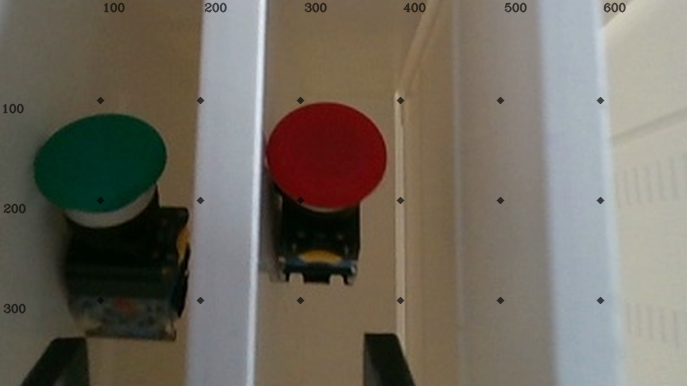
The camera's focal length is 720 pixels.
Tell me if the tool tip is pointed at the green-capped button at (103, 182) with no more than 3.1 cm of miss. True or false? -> false
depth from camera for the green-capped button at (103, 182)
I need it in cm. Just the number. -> 20.7
